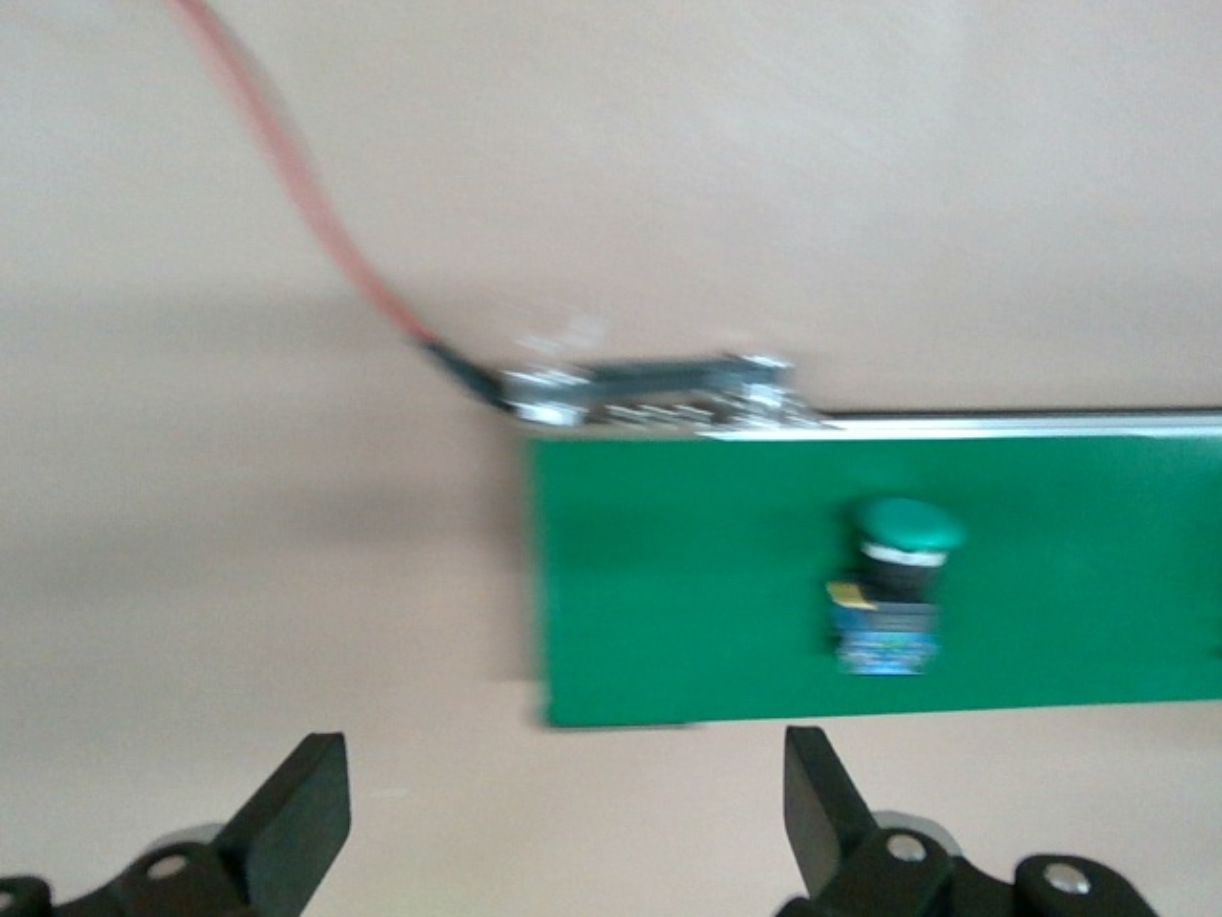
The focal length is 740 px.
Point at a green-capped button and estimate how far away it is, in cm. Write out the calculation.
Location: (902, 524)
Edge pixels: (858, 525), (961, 525)
Size in pixels = 961 − 858 = 103 px
Physical size ≈ 4.9 cm
Depth = focal length × physical size ÷ size in pixels = 740 × 4.9 ÷ 103 = 35.2 cm
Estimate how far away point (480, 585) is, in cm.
41.3
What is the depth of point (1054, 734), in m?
0.475
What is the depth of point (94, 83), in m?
0.319
